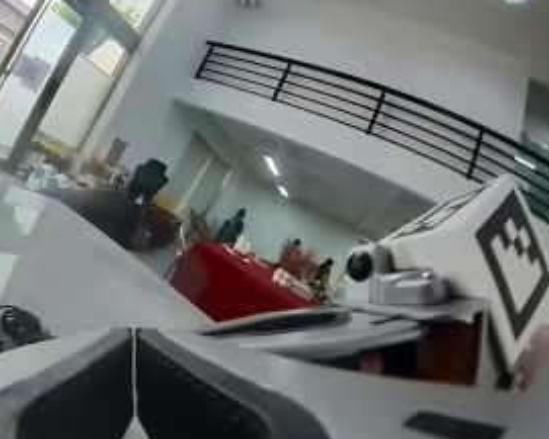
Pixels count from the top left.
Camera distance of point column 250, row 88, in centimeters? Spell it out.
four hundred ninety-two centimetres
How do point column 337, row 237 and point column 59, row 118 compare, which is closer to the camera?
point column 59, row 118
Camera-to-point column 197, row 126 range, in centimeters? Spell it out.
five hundred eighty-nine centimetres
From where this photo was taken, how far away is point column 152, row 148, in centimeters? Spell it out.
four hundred ninety-two centimetres
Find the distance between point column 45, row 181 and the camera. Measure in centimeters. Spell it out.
two hundred seventy-four centimetres
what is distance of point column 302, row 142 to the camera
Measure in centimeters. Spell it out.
four hundred fifty-six centimetres
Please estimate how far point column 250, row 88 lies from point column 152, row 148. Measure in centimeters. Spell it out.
one hundred ninety-seven centimetres
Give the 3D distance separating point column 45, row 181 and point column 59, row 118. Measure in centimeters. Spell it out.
one hundred six centimetres
